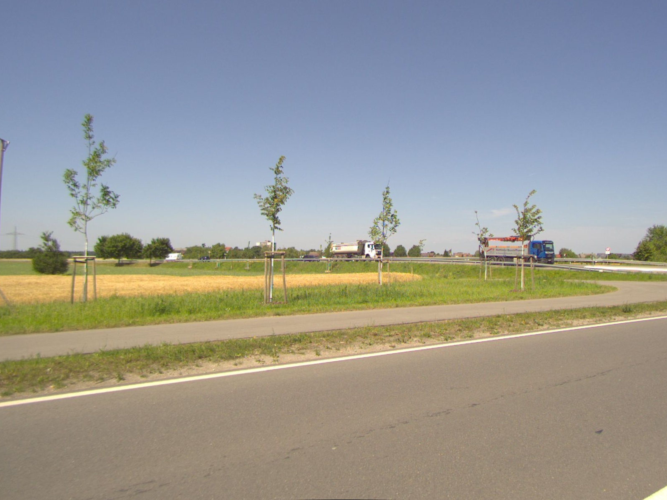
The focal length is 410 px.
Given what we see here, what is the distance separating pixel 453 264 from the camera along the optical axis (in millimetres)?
50117

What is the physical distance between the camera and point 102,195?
15.3 metres

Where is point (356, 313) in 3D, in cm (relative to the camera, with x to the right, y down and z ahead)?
(63, 168, 1126)

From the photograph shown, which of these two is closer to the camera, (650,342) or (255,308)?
(650,342)

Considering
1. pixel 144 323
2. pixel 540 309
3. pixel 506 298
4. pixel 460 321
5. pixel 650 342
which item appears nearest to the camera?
pixel 650 342

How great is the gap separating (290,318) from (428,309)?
419 centimetres

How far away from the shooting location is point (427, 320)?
9.52m

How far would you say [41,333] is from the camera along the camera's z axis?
8382mm

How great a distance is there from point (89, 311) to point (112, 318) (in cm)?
126

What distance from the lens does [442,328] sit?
799 centimetres

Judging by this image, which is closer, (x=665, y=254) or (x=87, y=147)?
(x=87, y=147)

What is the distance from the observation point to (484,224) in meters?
30.3

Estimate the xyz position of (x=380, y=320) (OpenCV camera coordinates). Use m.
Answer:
(1.14, 1.62, 9.84)

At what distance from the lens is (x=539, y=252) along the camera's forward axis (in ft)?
156

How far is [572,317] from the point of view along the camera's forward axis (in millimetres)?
9545

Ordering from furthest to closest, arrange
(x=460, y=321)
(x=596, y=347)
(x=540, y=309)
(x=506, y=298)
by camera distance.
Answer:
(x=506, y=298) → (x=540, y=309) → (x=460, y=321) → (x=596, y=347)

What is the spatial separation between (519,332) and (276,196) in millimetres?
8623

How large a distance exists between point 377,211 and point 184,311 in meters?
15.0

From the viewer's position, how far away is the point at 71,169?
50.4ft

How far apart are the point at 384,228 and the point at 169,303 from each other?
50.9 feet

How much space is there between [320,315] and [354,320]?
3.91 feet

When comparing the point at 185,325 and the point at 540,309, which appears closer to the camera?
the point at 185,325

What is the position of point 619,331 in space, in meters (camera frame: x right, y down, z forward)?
(5.49, 1.50, 7.68)
